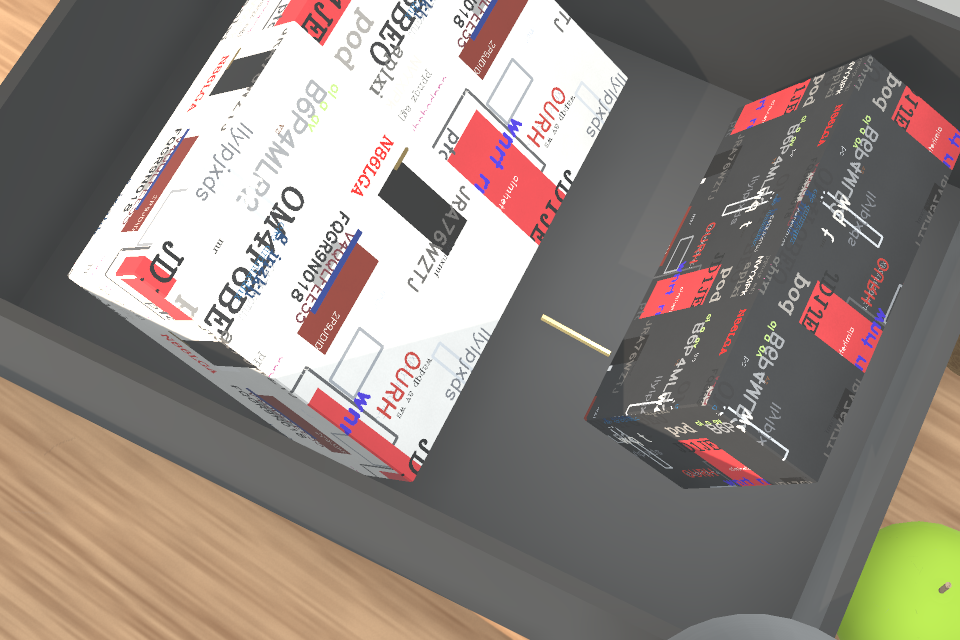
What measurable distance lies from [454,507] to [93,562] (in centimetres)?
16.4

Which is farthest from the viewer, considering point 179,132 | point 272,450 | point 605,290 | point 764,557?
point 605,290

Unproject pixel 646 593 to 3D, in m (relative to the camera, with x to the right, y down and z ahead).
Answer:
(0.074, 0.122, 0.692)

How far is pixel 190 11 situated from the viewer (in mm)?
782

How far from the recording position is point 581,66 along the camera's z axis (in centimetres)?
72.1

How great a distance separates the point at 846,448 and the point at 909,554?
88 millimetres

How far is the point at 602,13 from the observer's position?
0.781 metres

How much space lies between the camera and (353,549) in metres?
0.697

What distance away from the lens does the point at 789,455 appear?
622 millimetres

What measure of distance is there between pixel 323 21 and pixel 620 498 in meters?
0.251

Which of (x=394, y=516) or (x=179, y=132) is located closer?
(x=394, y=516)

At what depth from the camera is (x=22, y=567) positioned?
2.296 ft

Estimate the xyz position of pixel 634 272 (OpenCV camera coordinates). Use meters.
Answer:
(0.074, -0.023, 0.751)

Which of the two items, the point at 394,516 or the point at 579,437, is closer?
the point at 394,516

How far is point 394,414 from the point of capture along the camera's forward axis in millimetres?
658

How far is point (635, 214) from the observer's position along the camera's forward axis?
76.3cm

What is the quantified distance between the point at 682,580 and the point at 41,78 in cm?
35.7
